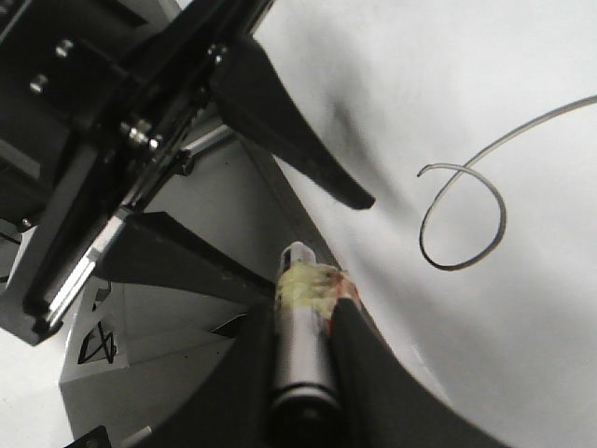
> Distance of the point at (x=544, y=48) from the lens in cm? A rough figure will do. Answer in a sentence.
The point at (x=544, y=48) sits 18 cm from the camera.
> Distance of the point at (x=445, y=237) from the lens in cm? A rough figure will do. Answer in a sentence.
The point at (x=445, y=237) sits 23 cm from the camera.
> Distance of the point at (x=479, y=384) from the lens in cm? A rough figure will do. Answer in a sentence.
The point at (x=479, y=384) sits 23 cm from the camera.
